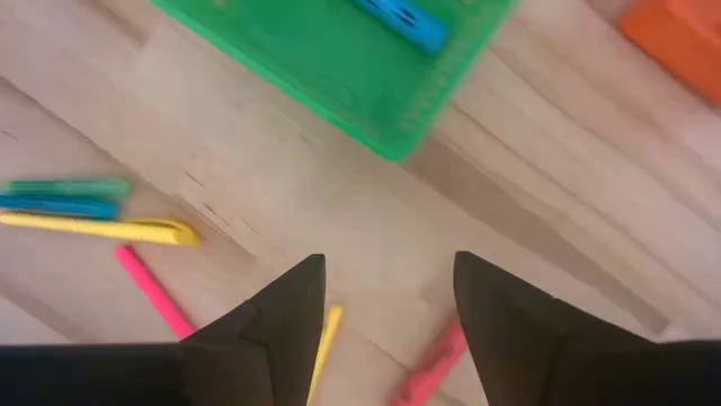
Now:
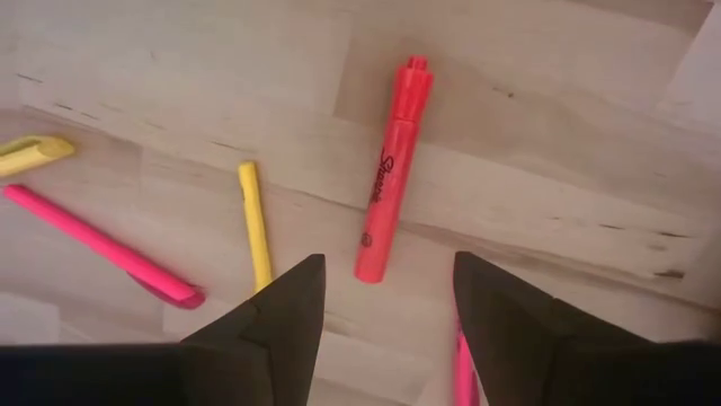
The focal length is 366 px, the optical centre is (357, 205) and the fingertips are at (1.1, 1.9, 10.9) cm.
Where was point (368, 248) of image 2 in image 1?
[405, 401]
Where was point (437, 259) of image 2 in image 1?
out of view
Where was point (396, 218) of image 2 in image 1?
[436, 388]
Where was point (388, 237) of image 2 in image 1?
[425, 399]
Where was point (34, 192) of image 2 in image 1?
[138, 256]
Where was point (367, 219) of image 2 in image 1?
[411, 378]
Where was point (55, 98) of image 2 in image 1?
[206, 201]
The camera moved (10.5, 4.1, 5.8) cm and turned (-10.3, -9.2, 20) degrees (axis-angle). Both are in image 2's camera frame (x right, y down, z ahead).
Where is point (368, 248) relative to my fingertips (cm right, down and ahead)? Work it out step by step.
Same point in image 1: (405, 401)
Lens distortion: small
With the camera's turn undone = (405, 401) rotated by (10.3, 9.2, -20) degrees = (512, 294)
Shift in x = 512 - 368 = 144 px
Pixels from centre = 512 - 357 = 155 px
Depth = (focal length * move right - pixels from centre * move ahead) / shift = (366 * 10.5 - 155 * 5.8) / 144 = (3843 - 899) / 144 = 2944 / 144 = 20.4 cm
Right of the camera = (x - centre x) * depth / focal length = (368 - 357) * 20.4 / 366 = 0.6 cm
Down from the camera = (y - centre y) * depth / focal length = (248 - 205) * 20.4 / 366 = 2.4 cm
Offset = (right, down, depth) - fingertips = (0.6, 2.4, 20.4) - (1.1, 1.9, 10.9) = (-0.5, 0.5, 9.5) cm
Between the fingers? no
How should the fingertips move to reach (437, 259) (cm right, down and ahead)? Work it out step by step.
Same point in image 1: out of view, so can't triangulate
Estimated depth ~ 21.7 cm
Right of the camera = (x - centre x) * depth / focal length = (437 - 357) * 21.7 / 366 = 4.7 cm
Down from the camera = (y - centre y) * depth / focal length = (259 - 205) * 21.7 / 366 = 3.2 cm
Offset = (right, down, depth) - fingertips = (4.7, 3.2, 21.7) - (1.1, 1.9, 10.9) = (3.6, 1.3, 10.8) cm
Between the fingers? no
